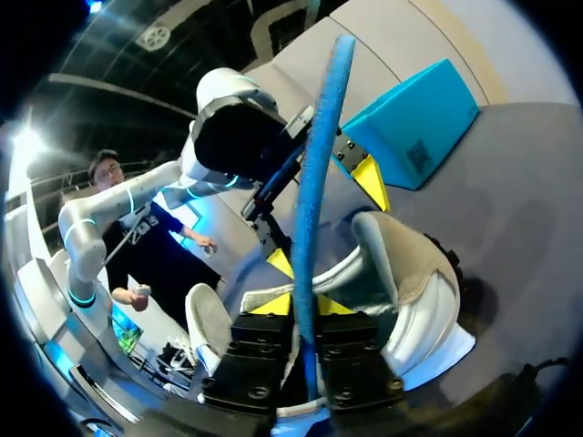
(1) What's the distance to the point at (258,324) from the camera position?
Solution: 7.5 cm
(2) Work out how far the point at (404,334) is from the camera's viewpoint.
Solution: 6.5 cm
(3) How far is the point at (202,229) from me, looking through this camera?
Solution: 184.4 cm
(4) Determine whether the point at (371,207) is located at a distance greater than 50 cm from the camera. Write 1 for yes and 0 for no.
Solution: 0
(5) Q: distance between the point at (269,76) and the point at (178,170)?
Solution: 150.3 cm
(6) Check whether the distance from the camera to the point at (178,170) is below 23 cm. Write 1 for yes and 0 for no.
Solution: 0
